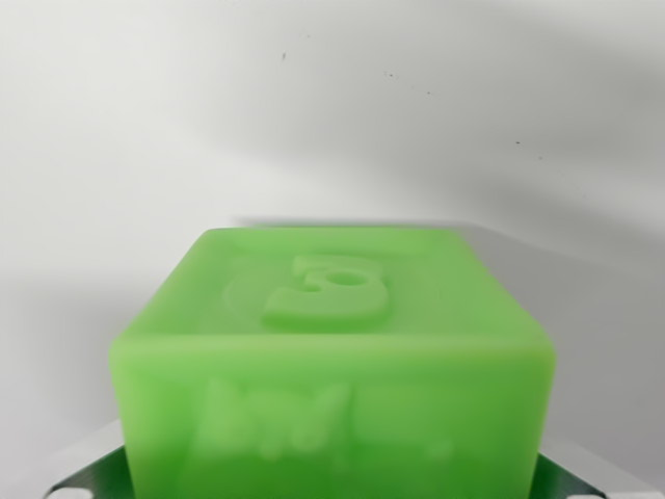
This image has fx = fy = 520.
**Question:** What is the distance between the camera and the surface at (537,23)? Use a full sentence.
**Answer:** The camera's distance to the surface at (537,23) comes out to 109 millimeters.

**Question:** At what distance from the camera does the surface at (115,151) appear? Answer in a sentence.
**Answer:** In camera coordinates, the surface at (115,151) has a depth of 117 millimeters.

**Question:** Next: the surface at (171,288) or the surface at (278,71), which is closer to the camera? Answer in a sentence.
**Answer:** Between the surface at (171,288) and the surface at (278,71), the one more in the foreground is the surface at (171,288).

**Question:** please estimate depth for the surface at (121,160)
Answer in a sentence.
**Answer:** From the lens, the surface at (121,160) is about 117 millimeters away.

